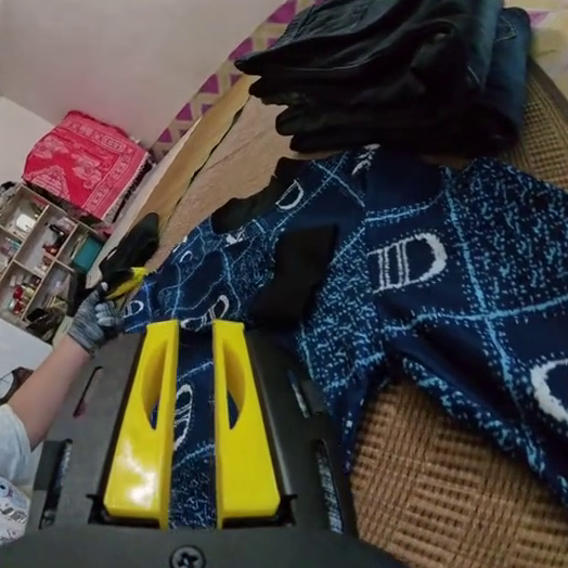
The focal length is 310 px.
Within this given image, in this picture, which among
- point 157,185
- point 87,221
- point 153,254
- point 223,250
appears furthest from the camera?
point 87,221

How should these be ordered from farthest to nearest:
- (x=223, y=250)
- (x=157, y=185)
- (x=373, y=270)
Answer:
(x=157, y=185) → (x=223, y=250) → (x=373, y=270)

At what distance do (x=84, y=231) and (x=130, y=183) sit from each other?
0.643 meters

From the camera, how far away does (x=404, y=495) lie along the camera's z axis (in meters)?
0.144

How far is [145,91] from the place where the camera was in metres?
2.049

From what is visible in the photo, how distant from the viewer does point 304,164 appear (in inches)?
16.38

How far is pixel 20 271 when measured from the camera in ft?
6.740

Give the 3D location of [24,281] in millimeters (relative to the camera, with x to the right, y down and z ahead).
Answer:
(-2279, -96, 2071)

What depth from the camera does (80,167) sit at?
2.256 metres

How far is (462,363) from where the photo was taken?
16.1 cm

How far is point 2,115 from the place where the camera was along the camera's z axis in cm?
207.9

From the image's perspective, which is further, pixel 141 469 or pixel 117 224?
pixel 117 224

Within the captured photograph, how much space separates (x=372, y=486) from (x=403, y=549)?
4.3 cm

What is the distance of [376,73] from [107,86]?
2.762 m

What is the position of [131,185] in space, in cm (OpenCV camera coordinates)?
(-133.3, -94.0, 250.3)

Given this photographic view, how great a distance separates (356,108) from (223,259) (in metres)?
0.263

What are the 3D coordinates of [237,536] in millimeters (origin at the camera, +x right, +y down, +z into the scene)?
(-5, 45, 43)

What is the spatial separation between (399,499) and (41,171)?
3119 millimetres

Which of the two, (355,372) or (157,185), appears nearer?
(355,372)

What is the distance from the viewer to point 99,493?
47 mm

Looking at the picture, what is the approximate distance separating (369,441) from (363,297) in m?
0.107

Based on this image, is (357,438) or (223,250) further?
(223,250)

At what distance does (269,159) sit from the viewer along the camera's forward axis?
55.5 centimetres
